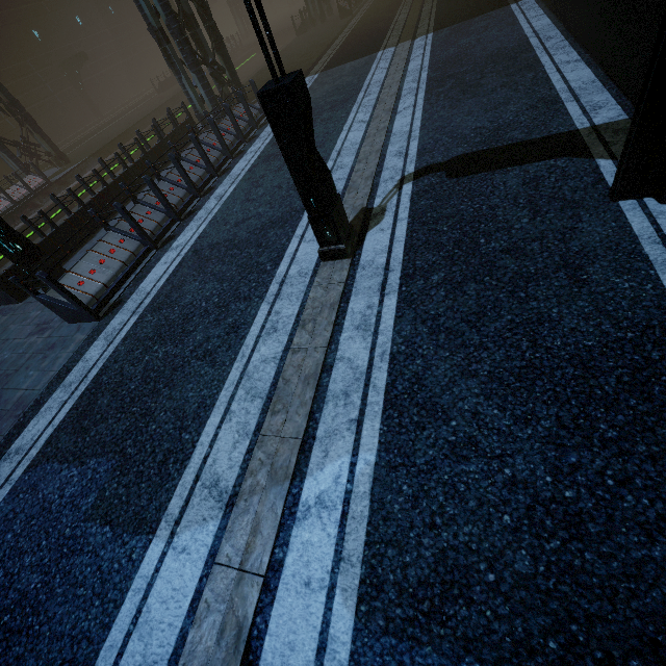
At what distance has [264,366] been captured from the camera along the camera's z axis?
4.56m

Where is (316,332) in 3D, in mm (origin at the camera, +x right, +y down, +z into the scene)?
(-224, -7, 4633)

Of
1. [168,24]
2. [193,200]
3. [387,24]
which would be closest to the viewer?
[193,200]

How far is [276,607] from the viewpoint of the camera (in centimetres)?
278

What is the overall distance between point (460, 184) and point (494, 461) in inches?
191

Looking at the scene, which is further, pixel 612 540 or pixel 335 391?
pixel 335 391

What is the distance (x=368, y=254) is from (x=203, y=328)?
118 inches

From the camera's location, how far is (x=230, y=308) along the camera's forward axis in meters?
5.68

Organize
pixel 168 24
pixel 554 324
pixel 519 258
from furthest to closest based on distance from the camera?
pixel 168 24 > pixel 519 258 > pixel 554 324

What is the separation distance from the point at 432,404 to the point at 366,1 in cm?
3664

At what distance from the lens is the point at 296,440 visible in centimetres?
366

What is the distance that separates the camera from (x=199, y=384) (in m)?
4.73

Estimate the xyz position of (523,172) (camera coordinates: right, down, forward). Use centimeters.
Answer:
(317, -267, 553)

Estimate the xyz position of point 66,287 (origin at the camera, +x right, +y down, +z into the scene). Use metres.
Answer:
(-5.56, -0.94, 6.94)

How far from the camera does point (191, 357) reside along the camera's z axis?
204 inches

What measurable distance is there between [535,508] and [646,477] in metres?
0.85

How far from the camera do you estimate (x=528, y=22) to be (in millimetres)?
10516

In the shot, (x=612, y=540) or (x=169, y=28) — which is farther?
(x=169, y=28)

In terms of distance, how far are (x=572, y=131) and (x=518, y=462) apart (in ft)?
20.0

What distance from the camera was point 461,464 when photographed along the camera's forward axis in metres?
3.00

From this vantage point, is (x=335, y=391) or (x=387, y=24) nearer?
(x=335, y=391)

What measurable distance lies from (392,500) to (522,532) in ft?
3.35

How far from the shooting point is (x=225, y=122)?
39.2ft
